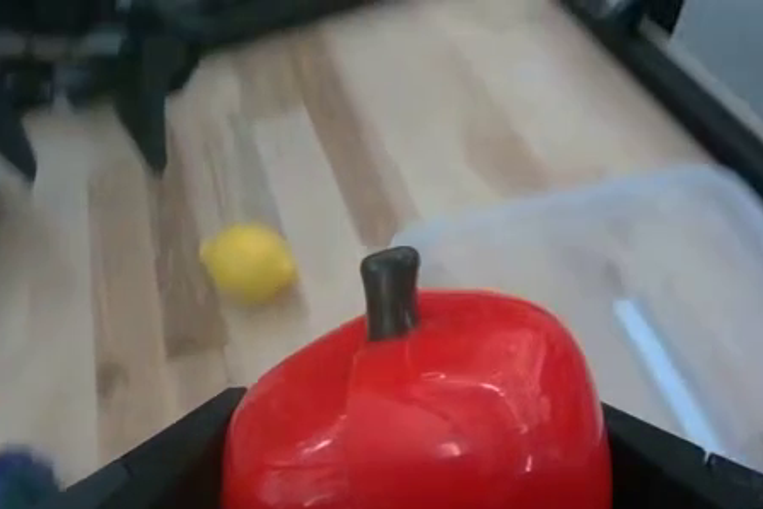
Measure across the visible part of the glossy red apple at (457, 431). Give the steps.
Real span ≈ 5.0 cm
Edges: (231, 431), (603, 431)
Apparent span = 603 - 231 = 372 px
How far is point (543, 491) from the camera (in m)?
0.063
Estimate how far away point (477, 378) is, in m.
0.067
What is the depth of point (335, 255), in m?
0.350
